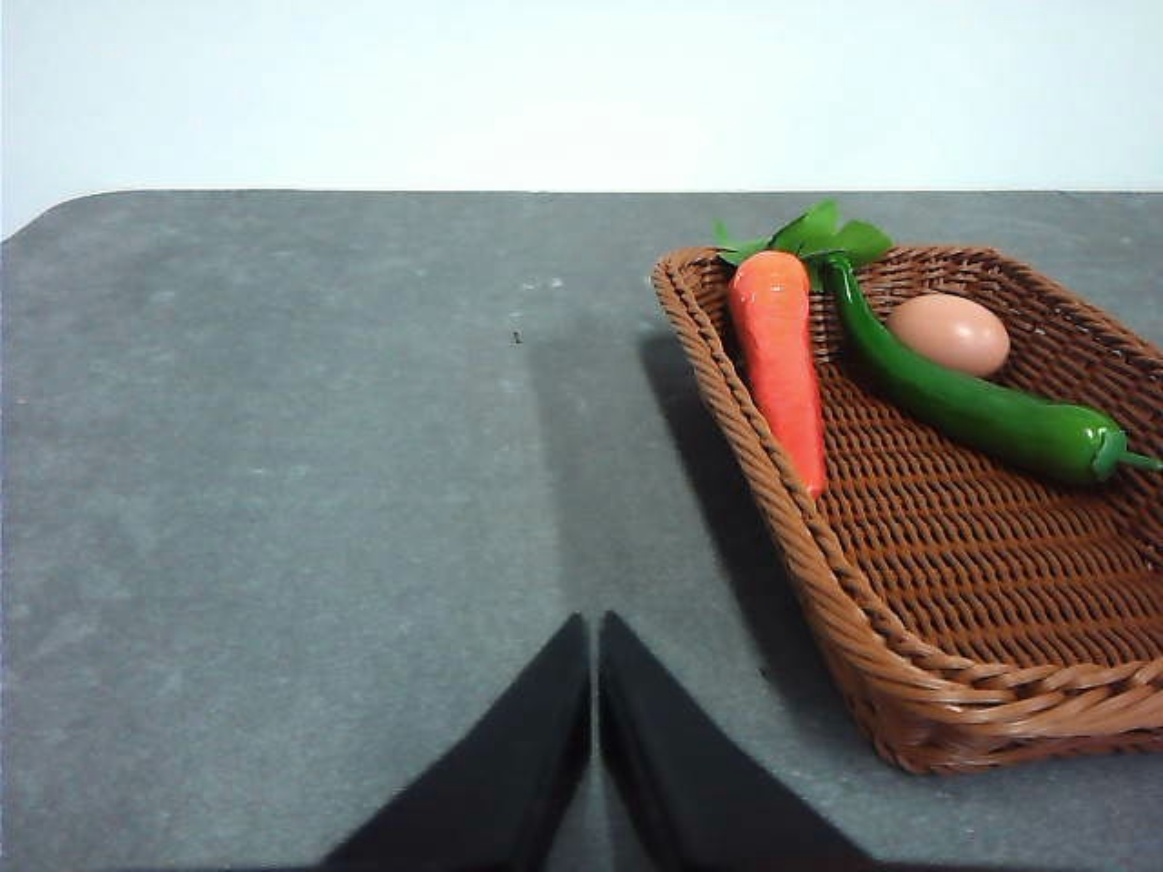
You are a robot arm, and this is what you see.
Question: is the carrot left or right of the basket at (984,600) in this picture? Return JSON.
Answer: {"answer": "left"}

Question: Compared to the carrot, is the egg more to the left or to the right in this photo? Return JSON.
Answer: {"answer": "right"}

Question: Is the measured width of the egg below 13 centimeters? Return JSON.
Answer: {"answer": true}

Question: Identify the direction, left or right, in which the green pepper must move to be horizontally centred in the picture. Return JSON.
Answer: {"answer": "left"}

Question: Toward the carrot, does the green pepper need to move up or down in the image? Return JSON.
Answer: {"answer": "up"}

